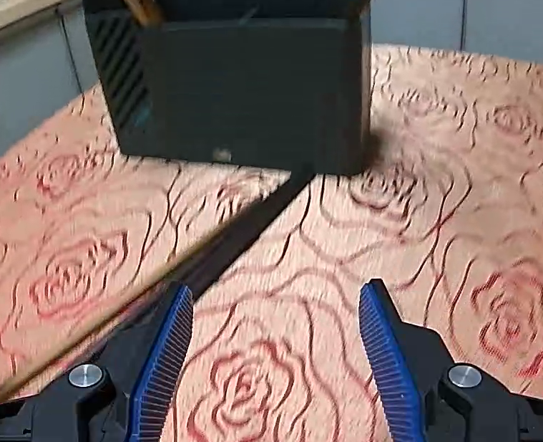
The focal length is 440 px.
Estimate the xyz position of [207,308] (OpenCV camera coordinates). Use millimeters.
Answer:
(-35, 47, 233)

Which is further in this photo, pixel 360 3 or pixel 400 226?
pixel 400 226

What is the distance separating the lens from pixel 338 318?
0.220 metres

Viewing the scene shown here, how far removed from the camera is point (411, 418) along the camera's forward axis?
0.240ft

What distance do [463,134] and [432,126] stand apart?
29 millimetres

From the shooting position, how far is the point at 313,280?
242 millimetres

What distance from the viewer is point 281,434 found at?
174 mm

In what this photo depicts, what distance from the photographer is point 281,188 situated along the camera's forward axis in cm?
30.7

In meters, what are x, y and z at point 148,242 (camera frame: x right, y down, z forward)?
(-0.080, 0.015, 0.279)

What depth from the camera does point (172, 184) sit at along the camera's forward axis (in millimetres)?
328

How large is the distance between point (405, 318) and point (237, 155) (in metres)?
0.179

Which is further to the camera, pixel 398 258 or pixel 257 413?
pixel 398 258

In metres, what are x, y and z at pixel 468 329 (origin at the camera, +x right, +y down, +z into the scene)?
(0.099, 0.056, 0.203)

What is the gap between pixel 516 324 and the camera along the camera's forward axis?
0.655ft

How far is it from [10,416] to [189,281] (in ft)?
0.572

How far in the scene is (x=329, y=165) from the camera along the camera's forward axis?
31.1 cm

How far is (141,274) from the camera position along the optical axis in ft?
0.842

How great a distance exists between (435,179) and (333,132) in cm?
8.3

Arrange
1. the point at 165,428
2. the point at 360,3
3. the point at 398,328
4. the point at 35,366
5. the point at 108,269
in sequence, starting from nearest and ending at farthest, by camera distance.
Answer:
1. the point at 398,328
2. the point at 165,428
3. the point at 35,366
4. the point at 360,3
5. the point at 108,269

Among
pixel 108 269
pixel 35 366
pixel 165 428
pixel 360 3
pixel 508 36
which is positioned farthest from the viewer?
pixel 508 36

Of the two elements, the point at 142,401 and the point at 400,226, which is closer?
the point at 142,401

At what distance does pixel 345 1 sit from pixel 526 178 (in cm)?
18.7
